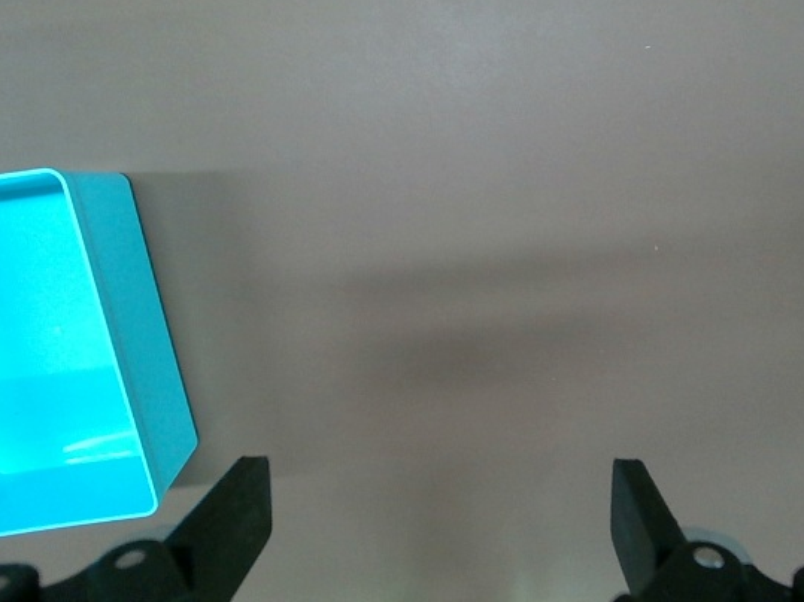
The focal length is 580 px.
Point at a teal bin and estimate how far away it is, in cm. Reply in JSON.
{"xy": [96, 423], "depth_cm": 62.1}
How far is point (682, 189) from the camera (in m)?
0.570
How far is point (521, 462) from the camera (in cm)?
63.3
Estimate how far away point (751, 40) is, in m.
0.541
